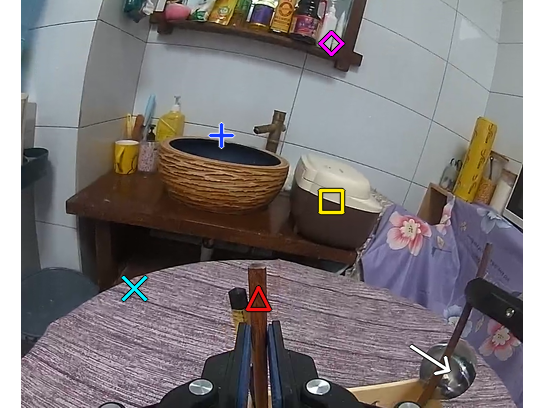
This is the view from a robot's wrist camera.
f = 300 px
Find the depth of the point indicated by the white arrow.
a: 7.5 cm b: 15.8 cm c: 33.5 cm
b: 15.8 cm
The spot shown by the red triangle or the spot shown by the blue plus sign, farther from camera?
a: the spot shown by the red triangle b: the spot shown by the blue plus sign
b: the spot shown by the blue plus sign
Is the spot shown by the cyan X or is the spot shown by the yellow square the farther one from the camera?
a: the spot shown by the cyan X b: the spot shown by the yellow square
b: the spot shown by the yellow square
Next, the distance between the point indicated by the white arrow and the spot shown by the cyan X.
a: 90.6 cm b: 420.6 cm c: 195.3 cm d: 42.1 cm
d: 42.1 cm
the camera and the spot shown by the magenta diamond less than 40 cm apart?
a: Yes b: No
b: No
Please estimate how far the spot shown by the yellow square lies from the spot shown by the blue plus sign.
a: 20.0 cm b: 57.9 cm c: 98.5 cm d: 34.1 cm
b: 57.9 cm
